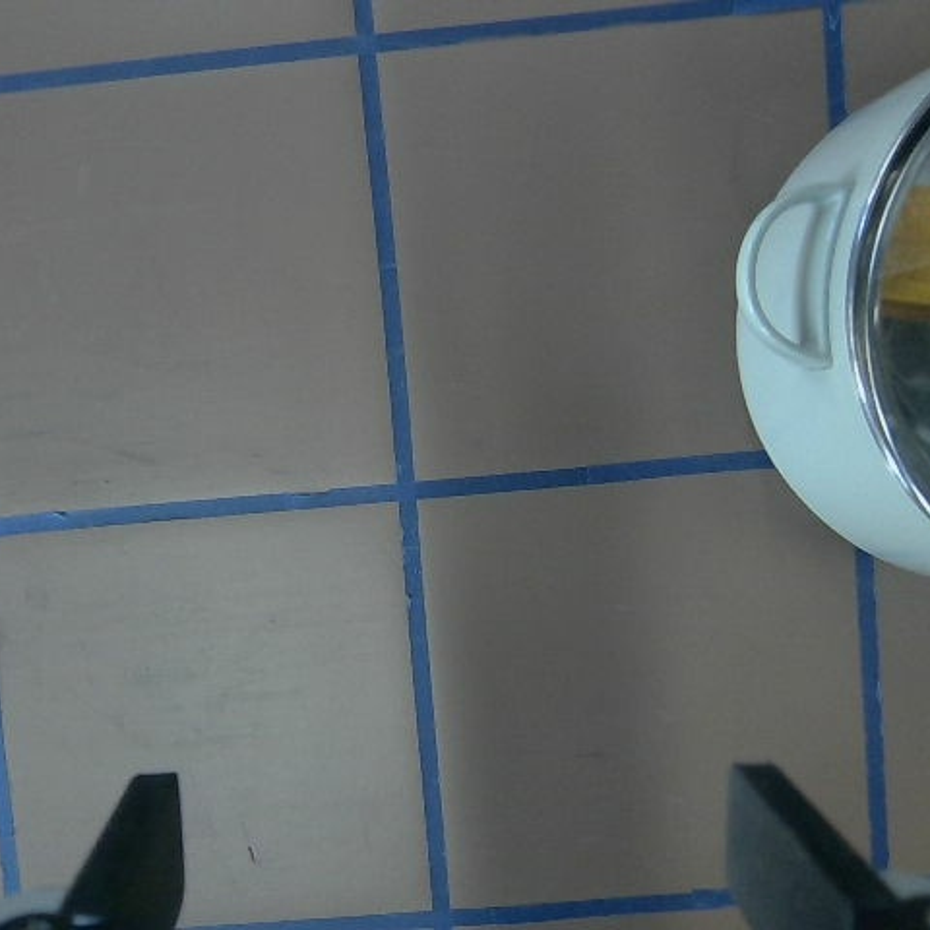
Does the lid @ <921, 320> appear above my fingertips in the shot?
yes
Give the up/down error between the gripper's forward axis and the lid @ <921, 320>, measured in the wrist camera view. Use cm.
up: 9.8
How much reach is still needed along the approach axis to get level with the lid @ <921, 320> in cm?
25.7
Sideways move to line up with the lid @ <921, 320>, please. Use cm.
right: 23.5
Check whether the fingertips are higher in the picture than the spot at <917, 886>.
yes
